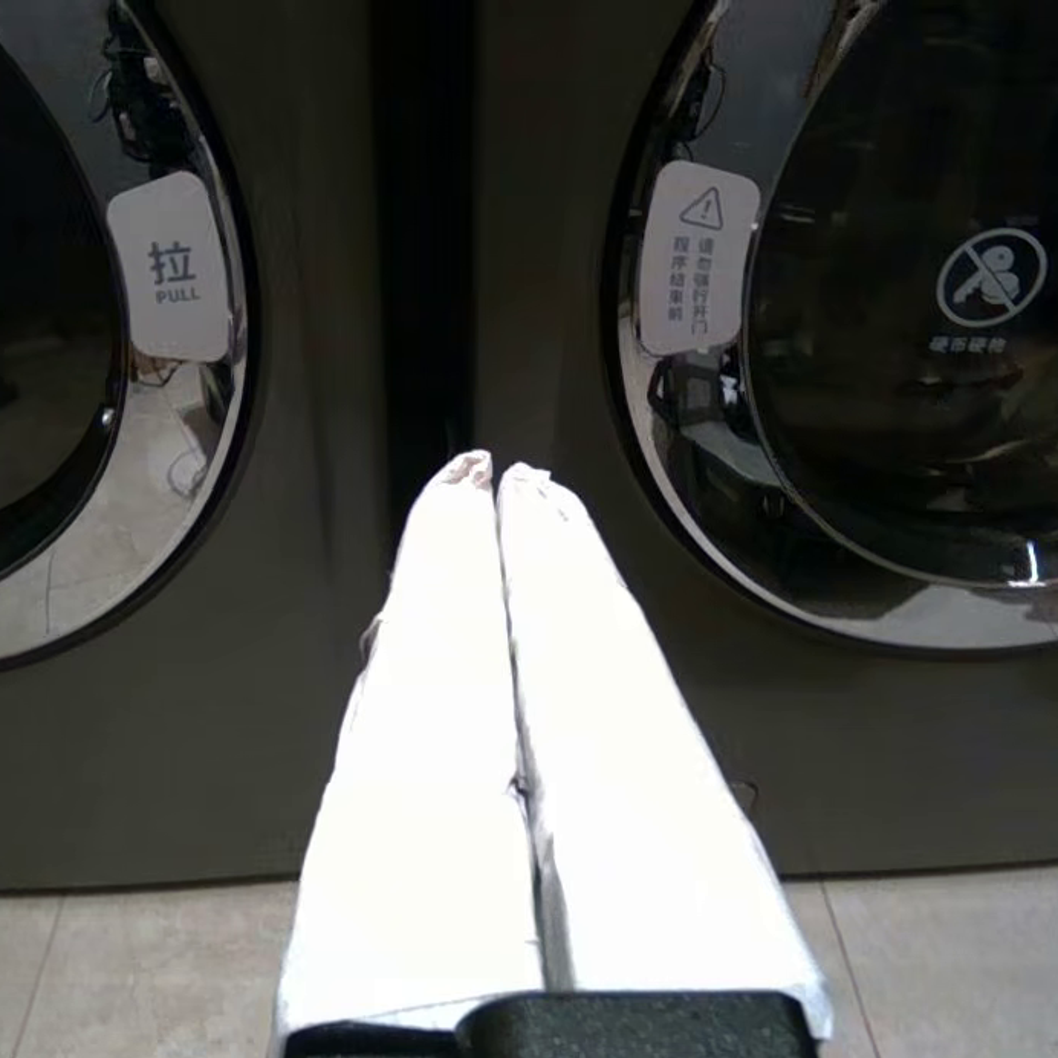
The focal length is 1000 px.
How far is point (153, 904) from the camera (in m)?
0.873
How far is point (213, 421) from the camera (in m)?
0.574
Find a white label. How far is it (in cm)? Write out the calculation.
Pixel: (167, 249)
Opposite edges: (154, 182), (189, 360)
Size in pixels = √((189 - 154)² + (360 - 182)²) = 181 px
True size ≈ 9.4 cm
Distance = focal length · true size / size in pixels = 1000 · 9.4 / 181 = 51.9 cm
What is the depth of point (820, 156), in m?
0.476
